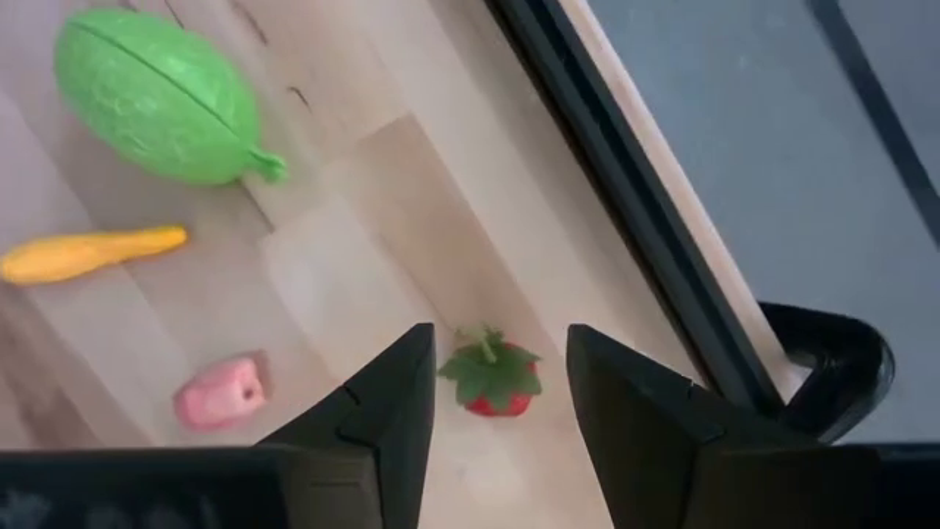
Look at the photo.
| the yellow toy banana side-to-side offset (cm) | 16.3 left |
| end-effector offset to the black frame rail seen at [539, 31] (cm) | 1.8 right; 7.5 up; 12.1 forward |
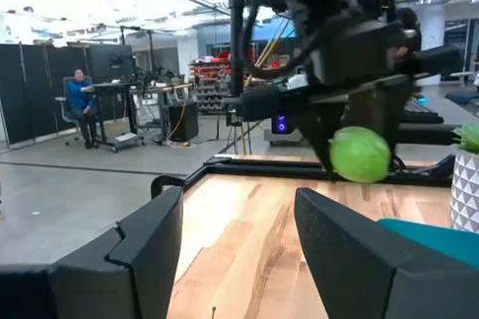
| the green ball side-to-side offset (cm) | 10.6 right |
